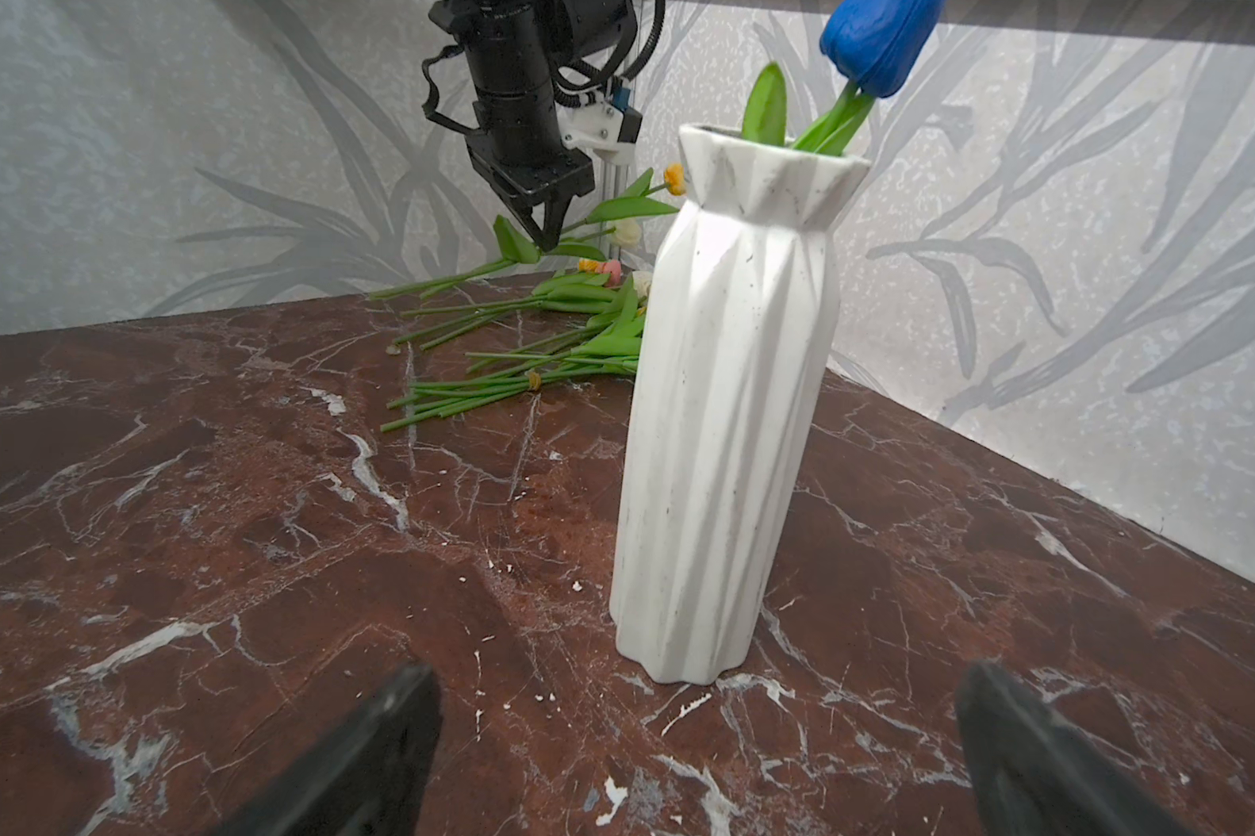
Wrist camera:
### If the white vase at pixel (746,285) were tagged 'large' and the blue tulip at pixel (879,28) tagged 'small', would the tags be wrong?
no

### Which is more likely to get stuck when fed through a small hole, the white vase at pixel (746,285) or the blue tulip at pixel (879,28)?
the white vase

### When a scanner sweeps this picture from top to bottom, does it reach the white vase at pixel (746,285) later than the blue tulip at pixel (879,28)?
yes

